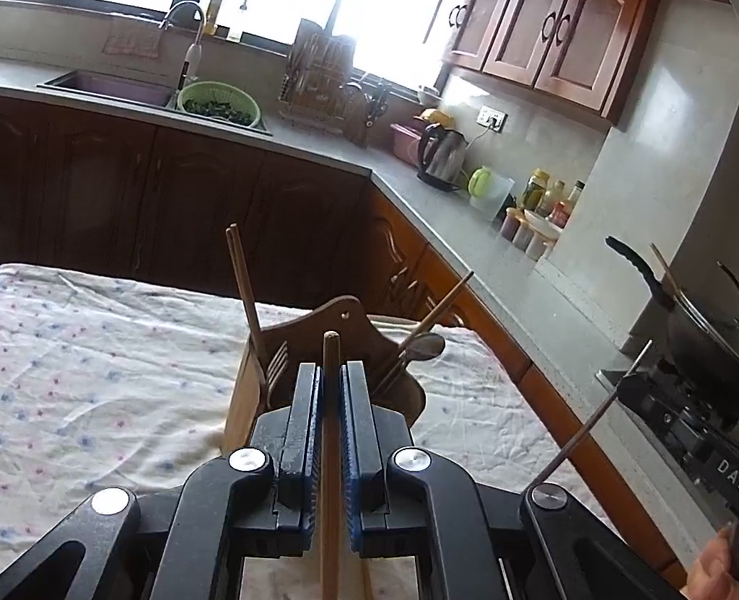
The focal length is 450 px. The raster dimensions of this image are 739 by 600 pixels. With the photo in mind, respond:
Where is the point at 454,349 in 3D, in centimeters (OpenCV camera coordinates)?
(14.2, 8.4, 73.7)

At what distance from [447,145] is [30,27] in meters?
1.799

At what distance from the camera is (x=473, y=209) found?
1.542 m

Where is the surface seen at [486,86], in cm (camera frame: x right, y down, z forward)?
(55.7, -95.7, 182.5)

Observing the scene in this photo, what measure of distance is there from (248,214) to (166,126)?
405 millimetres

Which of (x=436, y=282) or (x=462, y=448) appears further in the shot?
(x=436, y=282)

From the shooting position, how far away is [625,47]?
2.879 feet

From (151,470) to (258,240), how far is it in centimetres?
121.0

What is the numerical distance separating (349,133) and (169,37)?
85.9 cm

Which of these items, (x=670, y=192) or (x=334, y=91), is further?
(x=334, y=91)

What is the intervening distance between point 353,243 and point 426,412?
1004mm

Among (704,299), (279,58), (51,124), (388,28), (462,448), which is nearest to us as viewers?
(462,448)

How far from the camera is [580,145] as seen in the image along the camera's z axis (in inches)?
52.85

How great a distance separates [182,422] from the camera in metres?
0.407

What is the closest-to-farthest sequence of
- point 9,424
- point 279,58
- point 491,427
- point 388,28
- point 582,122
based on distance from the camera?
point 9,424 < point 491,427 < point 582,122 < point 279,58 < point 388,28

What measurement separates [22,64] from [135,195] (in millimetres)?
826

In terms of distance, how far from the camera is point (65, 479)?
291 mm

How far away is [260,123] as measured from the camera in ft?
4.789

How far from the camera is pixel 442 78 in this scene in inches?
82.48

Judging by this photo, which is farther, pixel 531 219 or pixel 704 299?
pixel 531 219

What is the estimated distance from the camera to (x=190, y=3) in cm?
135.1

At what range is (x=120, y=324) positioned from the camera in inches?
18.67

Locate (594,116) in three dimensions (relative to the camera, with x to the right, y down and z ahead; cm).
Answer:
(63.4, -48.6, 104.4)
